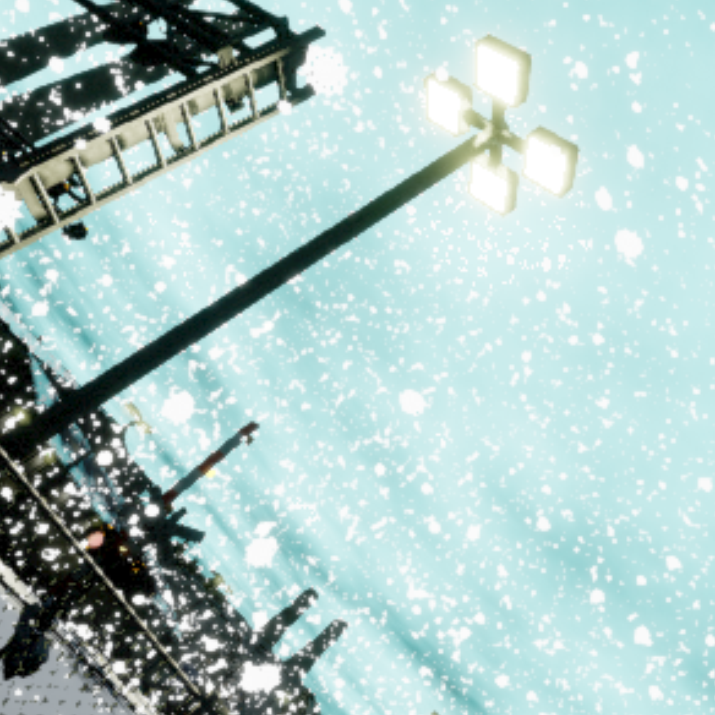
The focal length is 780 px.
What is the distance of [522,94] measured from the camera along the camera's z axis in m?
9.32

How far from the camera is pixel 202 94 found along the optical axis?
9.75 m

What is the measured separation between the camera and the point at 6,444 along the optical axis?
754 cm

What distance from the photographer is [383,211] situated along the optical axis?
922cm

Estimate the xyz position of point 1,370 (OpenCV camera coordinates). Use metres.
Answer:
(-20.35, 0.56, 49.51)

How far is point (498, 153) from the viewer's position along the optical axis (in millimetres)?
10263

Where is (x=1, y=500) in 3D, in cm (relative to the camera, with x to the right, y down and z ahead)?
(-2242, 899, 5496)

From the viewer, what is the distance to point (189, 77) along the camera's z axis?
11.3 meters

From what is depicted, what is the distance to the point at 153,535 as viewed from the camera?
57.5 feet

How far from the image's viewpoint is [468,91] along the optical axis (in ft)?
33.2

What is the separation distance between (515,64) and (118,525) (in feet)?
191

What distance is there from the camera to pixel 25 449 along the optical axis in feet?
25.0

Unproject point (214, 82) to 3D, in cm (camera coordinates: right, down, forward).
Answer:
(-168, -339, 976)
